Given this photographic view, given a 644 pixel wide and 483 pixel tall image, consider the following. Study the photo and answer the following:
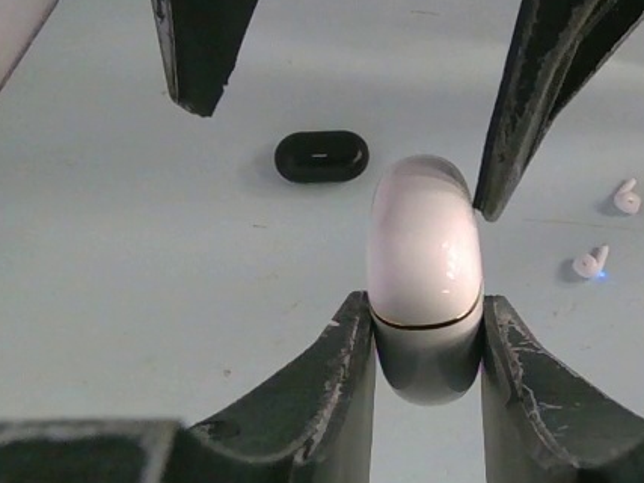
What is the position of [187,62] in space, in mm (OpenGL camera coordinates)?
(-31, 42, -159)

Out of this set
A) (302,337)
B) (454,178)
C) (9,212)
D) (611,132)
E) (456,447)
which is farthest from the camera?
(9,212)

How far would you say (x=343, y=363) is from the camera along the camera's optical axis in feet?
0.344

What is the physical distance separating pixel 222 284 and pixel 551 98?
1.144 ft

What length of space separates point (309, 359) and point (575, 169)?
0.406 meters

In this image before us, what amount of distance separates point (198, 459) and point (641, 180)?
476mm

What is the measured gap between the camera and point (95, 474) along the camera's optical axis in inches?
1.40

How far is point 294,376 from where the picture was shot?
0.330ft

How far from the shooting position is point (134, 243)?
0.479m

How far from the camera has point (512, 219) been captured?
1.467 feet

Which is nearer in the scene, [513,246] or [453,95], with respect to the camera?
[513,246]

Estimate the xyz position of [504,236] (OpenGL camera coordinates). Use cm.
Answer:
(12.8, 0.4, -44.2)

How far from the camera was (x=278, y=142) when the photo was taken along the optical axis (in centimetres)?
50.5

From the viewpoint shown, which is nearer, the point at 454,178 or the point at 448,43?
the point at 454,178

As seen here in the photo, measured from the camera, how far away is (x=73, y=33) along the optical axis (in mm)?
583

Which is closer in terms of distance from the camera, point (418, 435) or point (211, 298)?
point (418, 435)

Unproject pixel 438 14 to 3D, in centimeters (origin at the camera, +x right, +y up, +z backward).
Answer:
(10.0, 19.6, -54.9)

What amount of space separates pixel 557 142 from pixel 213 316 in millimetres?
278

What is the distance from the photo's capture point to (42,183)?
20.19 inches

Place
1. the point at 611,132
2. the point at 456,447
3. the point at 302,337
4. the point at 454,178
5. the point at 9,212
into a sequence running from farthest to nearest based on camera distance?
1. the point at 9,212
2. the point at 611,132
3. the point at 302,337
4. the point at 456,447
5. the point at 454,178

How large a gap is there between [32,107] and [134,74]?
80mm

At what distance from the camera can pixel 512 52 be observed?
116 millimetres

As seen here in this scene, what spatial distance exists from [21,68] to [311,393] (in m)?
0.556
